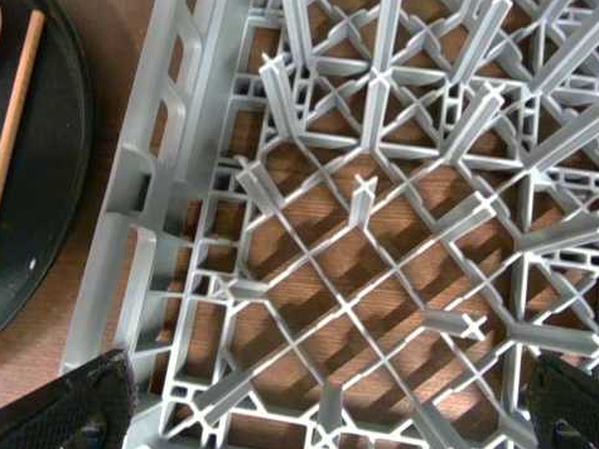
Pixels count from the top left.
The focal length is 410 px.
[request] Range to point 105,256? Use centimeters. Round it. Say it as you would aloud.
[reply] Eighteen centimetres
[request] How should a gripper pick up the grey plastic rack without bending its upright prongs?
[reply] Grasp it by its sturdy outer rim rather than by the thin prongs.
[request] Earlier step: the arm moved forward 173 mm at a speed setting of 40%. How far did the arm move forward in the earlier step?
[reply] The arm moved forward 173 mm.
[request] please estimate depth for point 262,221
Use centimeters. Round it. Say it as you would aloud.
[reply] Twenty-seven centimetres
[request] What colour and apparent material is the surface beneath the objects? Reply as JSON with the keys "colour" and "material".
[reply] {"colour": "brown", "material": "wood"}
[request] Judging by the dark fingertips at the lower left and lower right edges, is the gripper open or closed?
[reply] It is open
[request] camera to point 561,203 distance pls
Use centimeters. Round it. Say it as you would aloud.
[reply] Twenty-five centimetres
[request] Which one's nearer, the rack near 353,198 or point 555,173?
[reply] The rack near 353,198
